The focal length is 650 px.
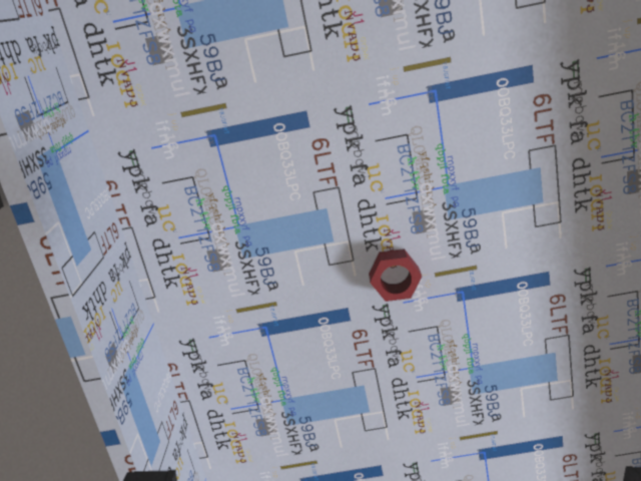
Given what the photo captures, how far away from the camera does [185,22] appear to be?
0.539 ft

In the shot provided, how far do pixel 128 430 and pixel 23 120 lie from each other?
3.10 inches

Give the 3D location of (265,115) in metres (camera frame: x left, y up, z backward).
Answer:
(0.014, 0.033, -0.173)

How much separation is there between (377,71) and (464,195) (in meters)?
0.042

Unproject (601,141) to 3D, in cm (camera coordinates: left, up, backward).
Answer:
(-7.6, 2.7, -17.5)

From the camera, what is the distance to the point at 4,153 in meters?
0.134

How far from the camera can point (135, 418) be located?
17.0 centimetres

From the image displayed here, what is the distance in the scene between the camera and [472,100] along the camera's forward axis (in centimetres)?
17.1

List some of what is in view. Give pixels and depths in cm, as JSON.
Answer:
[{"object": "nut", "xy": [400, 288], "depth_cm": 18.7}, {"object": "tray", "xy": [351, 145], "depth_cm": 17.6}]

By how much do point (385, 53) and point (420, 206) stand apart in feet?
0.141

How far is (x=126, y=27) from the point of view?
16.5 cm

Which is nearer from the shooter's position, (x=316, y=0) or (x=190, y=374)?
(x=316, y=0)

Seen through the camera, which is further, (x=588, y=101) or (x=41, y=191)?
(x=588, y=101)

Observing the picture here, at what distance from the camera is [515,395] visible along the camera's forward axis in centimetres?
20.5

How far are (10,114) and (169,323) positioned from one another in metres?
0.081

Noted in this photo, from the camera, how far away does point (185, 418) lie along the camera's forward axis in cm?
20.9

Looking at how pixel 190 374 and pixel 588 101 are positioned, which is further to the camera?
pixel 190 374

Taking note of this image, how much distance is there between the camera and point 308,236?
0.186m
